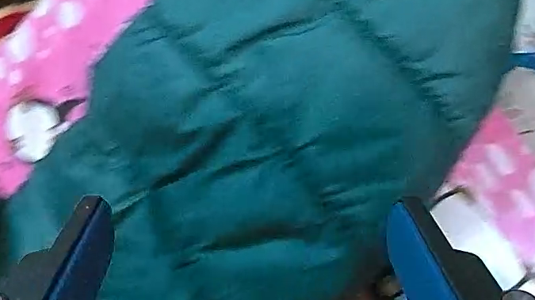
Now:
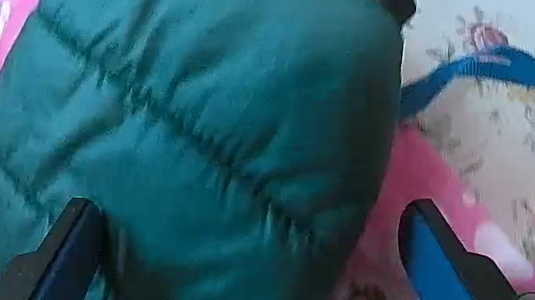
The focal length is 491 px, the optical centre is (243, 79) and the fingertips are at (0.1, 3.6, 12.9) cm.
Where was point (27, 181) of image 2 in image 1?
[207, 56]
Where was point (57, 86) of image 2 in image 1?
out of view
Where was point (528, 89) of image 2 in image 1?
out of view
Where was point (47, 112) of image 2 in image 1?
[241, 4]
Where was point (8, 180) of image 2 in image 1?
[179, 55]
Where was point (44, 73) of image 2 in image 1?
out of view
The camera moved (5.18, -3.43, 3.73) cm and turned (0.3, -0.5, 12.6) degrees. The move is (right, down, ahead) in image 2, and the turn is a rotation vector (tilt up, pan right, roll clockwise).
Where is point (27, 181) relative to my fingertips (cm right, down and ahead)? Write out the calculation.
In image 1: (207, 56)
Lens distortion: too large to triangulate
Depth by eye ≈ 13.4 cm
Right of the camera ≈ -6.4 cm
Down from the camera ≈ 3.0 cm
From the fingertips = (right, down, depth) − fingertips = (-6.4, 3.0, 13.4) − (0.1, 3.6, 12.9) = (-6.5, -0.6, 0.5) cm
Is that point where the fingertips would close? no
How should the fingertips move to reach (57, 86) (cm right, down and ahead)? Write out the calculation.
In image 1: out of view, so can't triangulate
Depth by eye ≈ 13.5 cm
Right of the camera ≈ -5.4 cm
Down from the camera ≈ 0.2 cm
From the fingertips = (right, down, depth) − fingertips = (-5.4, 0.2, 13.5) − (0.1, 3.6, 12.9) = (-5.5, -3.4, 0.6) cm
Is that point where the fingertips would close? no
